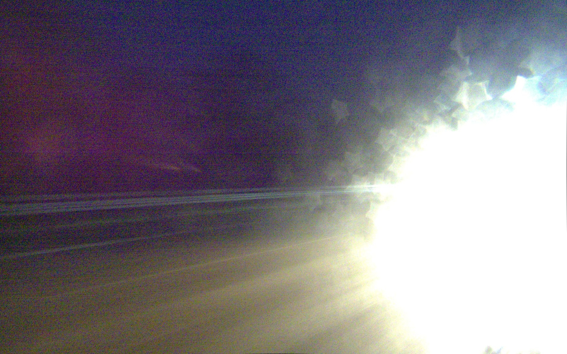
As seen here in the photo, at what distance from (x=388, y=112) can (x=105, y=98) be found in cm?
2772

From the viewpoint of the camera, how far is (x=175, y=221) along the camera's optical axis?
35.4 feet

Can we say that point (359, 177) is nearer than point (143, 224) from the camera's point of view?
No

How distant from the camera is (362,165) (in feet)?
114

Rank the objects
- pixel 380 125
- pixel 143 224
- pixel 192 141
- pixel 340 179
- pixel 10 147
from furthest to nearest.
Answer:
pixel 380 125 → pixel 340 179 → pixel 192 141 → pixel 10 147 → pixel 143 224

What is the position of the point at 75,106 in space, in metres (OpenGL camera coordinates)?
(-9.43, 2.98, -13.51)

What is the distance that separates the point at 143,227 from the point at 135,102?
9.18m

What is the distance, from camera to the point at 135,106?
15.3 meters

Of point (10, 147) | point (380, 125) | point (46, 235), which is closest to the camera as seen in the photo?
point (46, 235)

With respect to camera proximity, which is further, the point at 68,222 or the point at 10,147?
the point at 10,147

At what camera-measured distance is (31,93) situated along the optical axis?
41.7 ft

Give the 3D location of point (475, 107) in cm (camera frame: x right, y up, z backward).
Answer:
(2680, 873, -4004)

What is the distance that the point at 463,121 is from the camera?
42.6 metres

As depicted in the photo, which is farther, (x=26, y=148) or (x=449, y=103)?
(x=449, y=103)

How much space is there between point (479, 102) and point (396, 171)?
1875 cm

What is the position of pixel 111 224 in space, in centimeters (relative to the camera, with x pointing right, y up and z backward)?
(-538, -156, -935)

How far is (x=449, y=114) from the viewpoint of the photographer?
4231 centimetres

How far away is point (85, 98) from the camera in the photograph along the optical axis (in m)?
15.6

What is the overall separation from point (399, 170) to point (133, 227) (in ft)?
99.6

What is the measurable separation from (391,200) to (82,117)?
18188 millimetres

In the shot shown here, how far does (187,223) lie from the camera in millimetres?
11242

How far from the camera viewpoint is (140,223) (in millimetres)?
10052

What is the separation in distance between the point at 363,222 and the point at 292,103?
28.8ft
